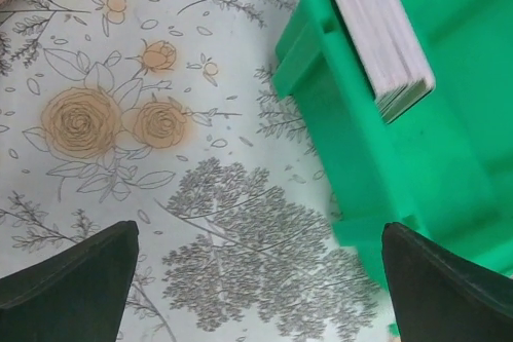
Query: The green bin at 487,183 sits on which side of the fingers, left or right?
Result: right
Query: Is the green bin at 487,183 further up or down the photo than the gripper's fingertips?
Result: up
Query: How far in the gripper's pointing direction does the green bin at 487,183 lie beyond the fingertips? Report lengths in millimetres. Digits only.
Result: 92
